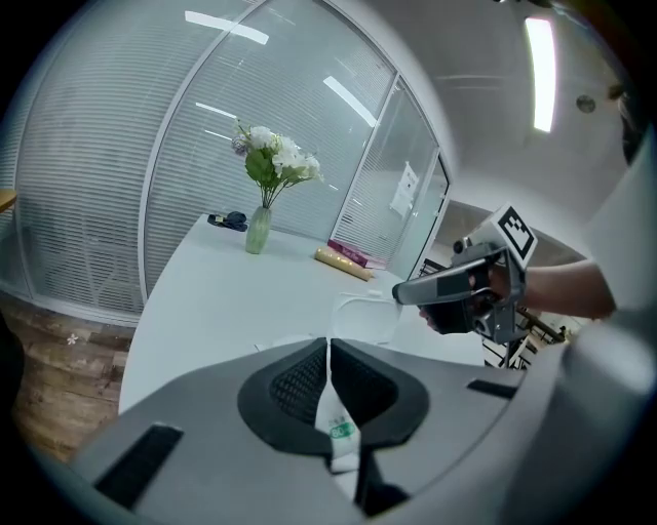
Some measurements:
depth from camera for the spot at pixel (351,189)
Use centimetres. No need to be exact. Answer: In camera coordinates, the spot at pixel (351,189) has a depth of 104 cm.
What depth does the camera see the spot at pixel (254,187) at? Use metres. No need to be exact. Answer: The camera is separated from the spot at pixel (254,187) by 0.71 m.
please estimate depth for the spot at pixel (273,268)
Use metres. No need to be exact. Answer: In this image, the depth of the spot at pixel (273,268) is roughly 0.37 m.
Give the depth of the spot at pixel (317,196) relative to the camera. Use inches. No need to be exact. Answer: The distance from the camera to the spot at pixel (317,196) is 37 in.
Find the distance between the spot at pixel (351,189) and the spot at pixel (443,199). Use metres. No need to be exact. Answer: The direct distance between the spot at pixel (351,189) and the spot at pixel (443,199) works out to 2.30 m.
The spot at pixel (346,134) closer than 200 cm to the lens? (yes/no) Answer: Yes.
